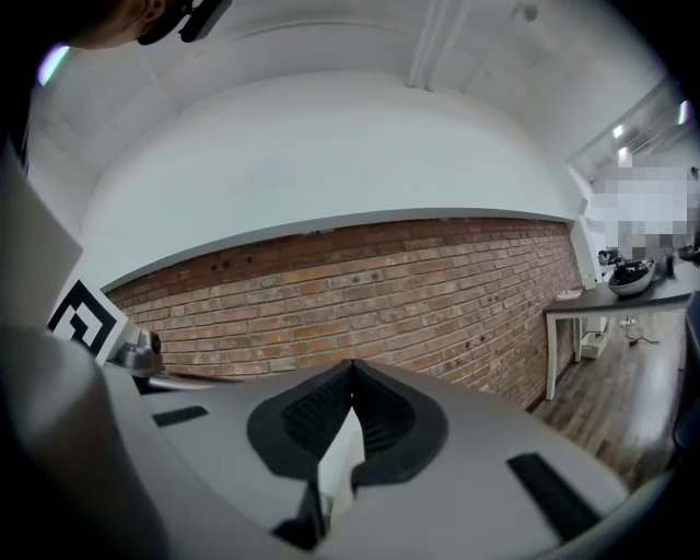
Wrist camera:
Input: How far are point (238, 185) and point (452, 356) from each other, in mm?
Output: 1249 millimeters
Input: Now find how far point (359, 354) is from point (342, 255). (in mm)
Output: 426 millimeters
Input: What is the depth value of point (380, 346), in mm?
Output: 657 millimeters
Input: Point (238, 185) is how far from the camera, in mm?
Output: 591 millimeters
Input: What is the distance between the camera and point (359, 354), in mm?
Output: 644 millimeters
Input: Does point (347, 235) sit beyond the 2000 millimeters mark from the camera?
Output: no
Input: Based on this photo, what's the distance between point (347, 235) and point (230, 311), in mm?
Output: 626 millimeters
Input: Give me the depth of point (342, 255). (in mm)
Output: 715 millimeters
